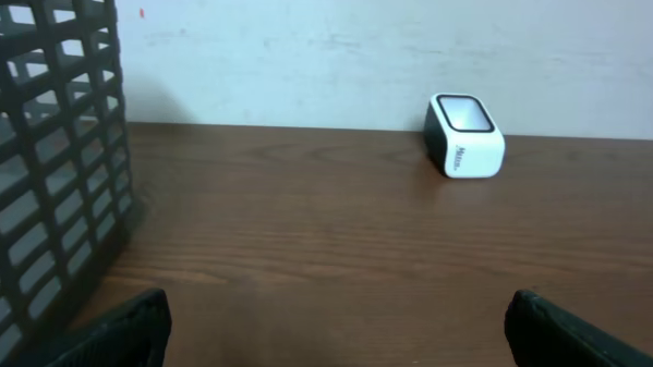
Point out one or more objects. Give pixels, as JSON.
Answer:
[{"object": "large dark grey mesh basket", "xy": [50, 150]}]

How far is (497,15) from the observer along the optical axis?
546mm

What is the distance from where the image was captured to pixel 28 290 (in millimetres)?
215

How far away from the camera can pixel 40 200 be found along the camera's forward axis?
209mm

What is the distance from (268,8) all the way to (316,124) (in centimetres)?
19.4

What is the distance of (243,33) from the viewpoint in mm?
516

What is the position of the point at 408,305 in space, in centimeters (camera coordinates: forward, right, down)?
(30.9, 7.2, 10.7)

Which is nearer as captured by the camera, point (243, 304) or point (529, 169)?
point (243, 304)

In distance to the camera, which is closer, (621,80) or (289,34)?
(289,34)

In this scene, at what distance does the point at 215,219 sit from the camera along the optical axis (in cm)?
39.0

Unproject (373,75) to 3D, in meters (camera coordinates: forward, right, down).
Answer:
(0.573, 0.076, -0.175)

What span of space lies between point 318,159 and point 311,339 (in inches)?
11.60

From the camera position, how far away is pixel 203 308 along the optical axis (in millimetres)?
292

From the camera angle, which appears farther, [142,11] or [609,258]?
[142,11]

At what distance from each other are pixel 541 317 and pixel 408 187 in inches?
15.78

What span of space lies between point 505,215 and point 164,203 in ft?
1.352

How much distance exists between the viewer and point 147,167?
472 mm

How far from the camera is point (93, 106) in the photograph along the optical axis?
0.814 ft
